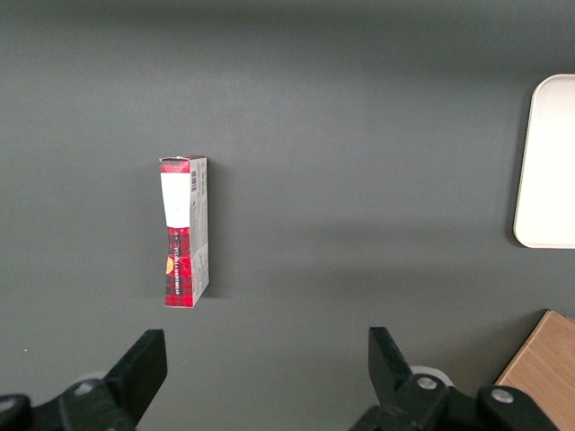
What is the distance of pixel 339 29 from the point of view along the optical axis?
19.46 inches

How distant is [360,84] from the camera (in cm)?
50.9

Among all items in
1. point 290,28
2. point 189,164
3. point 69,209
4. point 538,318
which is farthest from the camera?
point 538,318

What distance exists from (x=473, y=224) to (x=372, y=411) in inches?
21.40

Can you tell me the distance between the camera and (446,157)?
0.531m

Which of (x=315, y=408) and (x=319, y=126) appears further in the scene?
(x=315, y=408)

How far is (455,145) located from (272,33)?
31.8cm

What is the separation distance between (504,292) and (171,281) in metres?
0.528

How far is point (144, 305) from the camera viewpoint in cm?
56.9

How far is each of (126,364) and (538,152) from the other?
62.1cm

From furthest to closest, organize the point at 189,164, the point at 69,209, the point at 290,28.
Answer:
1. the point at 69,209
2. the point at 290,28
3. the point at 189,164

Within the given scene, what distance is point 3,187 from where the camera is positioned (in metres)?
0.474

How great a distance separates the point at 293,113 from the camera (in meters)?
0.516

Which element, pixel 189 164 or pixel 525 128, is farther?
pixel 525 128

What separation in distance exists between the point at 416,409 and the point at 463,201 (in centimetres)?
52.4

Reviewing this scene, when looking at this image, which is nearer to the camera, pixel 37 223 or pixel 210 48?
pixel 210 48

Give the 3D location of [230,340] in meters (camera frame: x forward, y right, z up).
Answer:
(0.583, -0.100, -0.202)

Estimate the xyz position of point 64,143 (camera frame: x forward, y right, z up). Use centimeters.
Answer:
(51.7, -33.7, 11.5)

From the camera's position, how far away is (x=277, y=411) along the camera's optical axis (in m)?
0.610

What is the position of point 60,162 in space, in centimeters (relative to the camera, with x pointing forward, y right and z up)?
(52.2, -34.6, 8.8)

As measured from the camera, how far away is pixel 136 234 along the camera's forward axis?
0.547m

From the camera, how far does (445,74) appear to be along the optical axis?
1.665 ft

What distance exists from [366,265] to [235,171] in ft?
0.835
